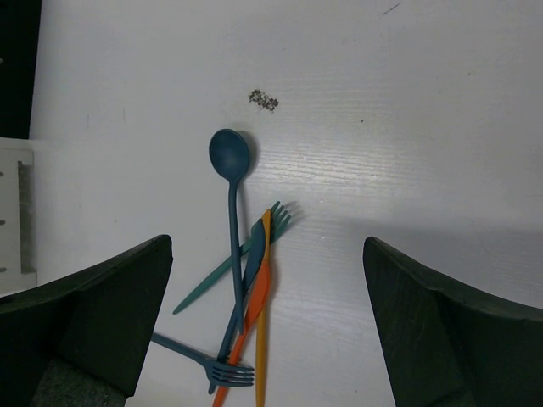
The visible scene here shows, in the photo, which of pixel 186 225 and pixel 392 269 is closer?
pixel 392 269

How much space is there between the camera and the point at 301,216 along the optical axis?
0.269 meters

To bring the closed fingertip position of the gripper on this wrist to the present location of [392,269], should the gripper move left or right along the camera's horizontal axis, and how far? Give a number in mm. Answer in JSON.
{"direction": "right", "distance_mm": 43}

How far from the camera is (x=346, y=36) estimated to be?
24.4 cm

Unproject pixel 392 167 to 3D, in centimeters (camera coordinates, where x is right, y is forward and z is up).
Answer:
(8.0, 23.5, 2.4)

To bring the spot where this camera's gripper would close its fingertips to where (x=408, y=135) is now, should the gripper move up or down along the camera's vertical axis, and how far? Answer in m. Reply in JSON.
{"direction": "up", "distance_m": 0.064}

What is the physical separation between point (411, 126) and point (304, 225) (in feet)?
0.355

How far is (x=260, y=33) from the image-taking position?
0.277m

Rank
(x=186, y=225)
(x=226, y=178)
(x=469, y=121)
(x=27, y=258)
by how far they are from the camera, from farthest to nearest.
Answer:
(x=27, y=258) → (x=186, y=225) → (x=226, y=178) → (x=469, y=121)

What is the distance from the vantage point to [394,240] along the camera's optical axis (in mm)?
237

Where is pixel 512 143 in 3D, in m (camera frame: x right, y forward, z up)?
(0.143, 0.201, 0.035)

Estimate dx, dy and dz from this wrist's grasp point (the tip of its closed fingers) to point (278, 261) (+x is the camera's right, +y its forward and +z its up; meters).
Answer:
(0.006, 0.132, -0.032)

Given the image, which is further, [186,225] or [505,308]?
[186,225]

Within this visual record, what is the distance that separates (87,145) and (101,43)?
116 millimetres

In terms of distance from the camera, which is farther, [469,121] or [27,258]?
[27,258]

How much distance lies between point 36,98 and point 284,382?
46.5 cm

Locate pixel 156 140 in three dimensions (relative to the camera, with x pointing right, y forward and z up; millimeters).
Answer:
(-125, 339, 62)

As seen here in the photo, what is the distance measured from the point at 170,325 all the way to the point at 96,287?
285mm

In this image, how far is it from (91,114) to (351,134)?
31.1cm

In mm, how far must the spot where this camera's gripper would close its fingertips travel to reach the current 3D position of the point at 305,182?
124

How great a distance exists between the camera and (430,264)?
227 millimetres

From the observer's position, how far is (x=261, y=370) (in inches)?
11.53

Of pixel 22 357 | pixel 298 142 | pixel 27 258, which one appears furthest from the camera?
pixel 27 258

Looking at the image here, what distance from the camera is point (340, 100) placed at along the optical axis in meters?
0.249

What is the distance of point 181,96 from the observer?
12.61 inches

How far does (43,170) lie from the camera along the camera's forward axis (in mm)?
439

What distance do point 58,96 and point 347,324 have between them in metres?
0.430
